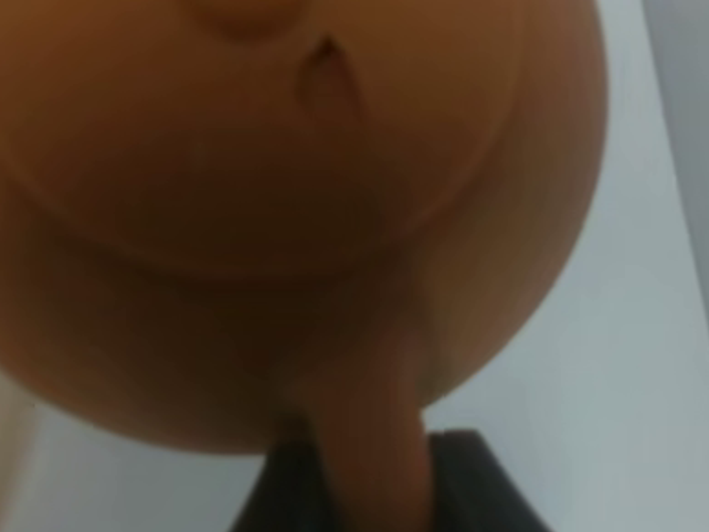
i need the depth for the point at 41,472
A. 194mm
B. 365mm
A. 194mm
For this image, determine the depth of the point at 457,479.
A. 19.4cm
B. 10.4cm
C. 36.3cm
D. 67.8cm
B. 10.4cm
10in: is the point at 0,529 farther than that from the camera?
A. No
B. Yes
A. No
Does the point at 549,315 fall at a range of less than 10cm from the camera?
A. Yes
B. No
B. No
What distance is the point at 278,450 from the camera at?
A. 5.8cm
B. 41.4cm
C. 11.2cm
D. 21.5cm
C. 11.2cm
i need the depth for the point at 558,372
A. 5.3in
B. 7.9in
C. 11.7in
C. 11.7in
